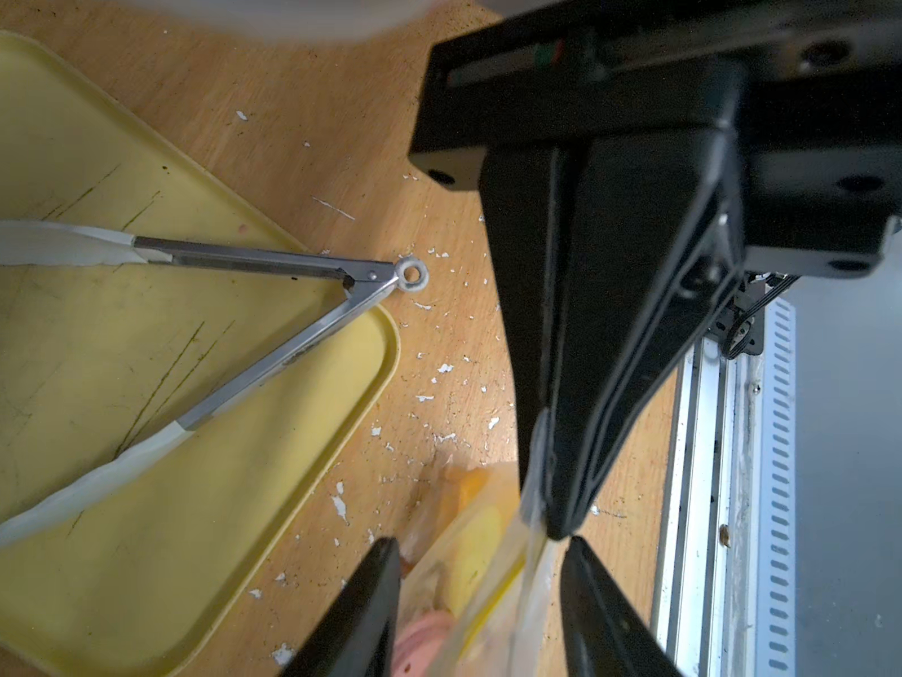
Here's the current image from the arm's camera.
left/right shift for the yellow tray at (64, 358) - 21.8 cm left
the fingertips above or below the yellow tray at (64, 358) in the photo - below
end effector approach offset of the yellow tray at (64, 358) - 11.4 cm
